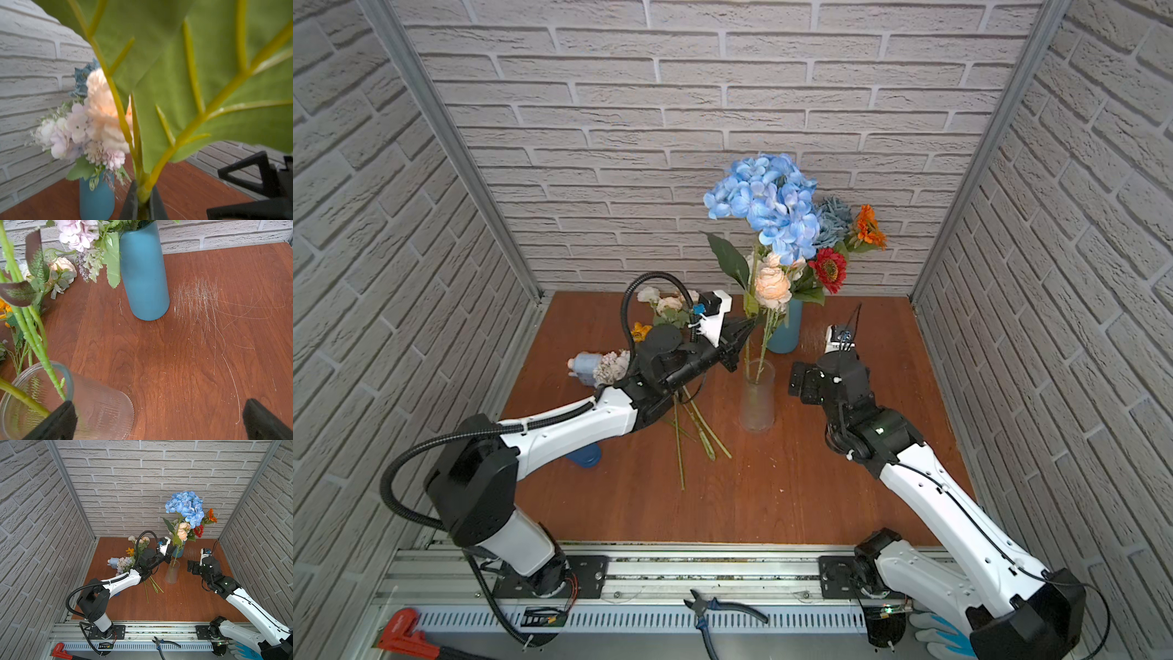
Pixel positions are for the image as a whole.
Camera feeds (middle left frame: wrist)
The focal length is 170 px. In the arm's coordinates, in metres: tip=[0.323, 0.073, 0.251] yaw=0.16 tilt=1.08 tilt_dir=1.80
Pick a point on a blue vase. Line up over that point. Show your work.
Blue vase: at (144, 276)
Going straight down, the gripper lands at: (175, 428)
Error right in the picture ≈ -0.037 m
Error up in the picture ≈ 0.211 m
Picture right, in the arm's axes = (cos(yaw), sin(yaw)) = (cos(0.16), sin(0.16)) = (0.987, 0.159)
Picture up, in the arm's axes = (-sin(yaw), cos(yaw)) = (-0.159, 0.987)
Move = error right · picture right + error up · picture up = -0.037 · (0.987, 0.159) + 0.211 · (-0.159, 0.987) = (-0.070, 0.202) m
Goal = tip + move = (0.323, 0.073) + (-0.070, 0.202) = (0.253, 0.275) m
Distance to move = √((-0.070)² + 0.202²) = 0.214 m
Lined up before the move (within 0.02 m)? 0.214 ≥ 0.02, so no
